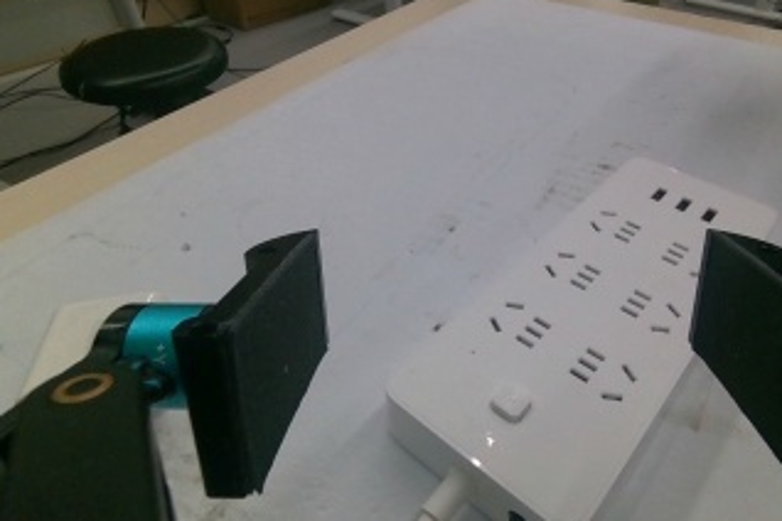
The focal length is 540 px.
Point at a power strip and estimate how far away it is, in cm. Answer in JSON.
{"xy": [529, 394], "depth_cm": 19.7}
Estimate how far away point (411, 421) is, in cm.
19.1
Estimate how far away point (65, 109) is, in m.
1.742
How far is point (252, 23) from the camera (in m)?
2.302
